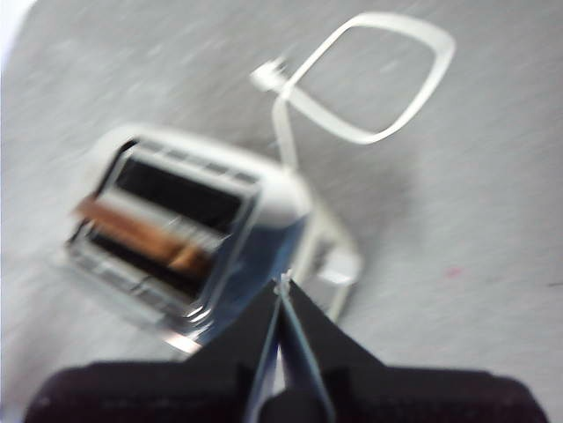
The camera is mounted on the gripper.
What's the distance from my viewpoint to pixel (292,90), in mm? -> 552 millimetres.
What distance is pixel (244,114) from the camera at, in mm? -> 570 millimetres.
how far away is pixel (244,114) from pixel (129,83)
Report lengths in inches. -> 9.8 inches.
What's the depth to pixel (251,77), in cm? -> 58.7 centimetres.
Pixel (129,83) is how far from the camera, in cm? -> 68.1 centimetres.
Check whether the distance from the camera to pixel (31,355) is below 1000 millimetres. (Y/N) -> Y.
